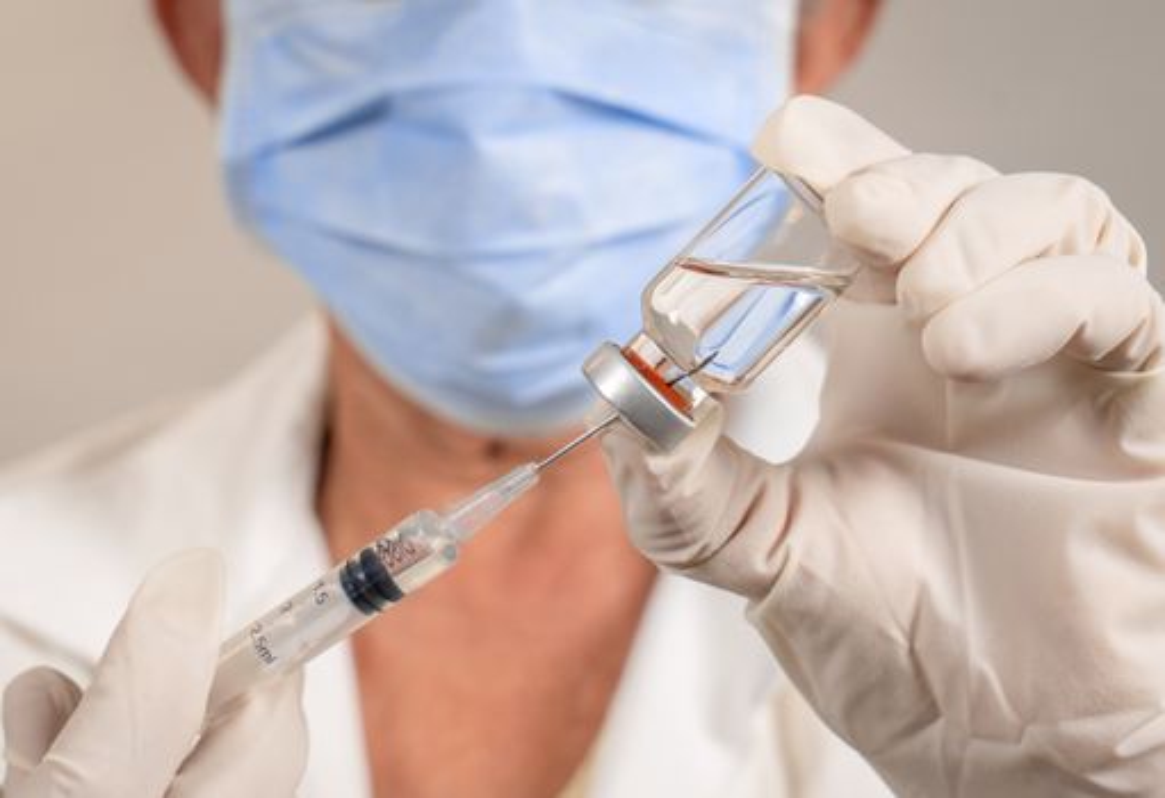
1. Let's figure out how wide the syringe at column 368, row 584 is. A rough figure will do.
approx. 0.01 metres
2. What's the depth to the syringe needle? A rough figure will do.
approx. 0.35 metres
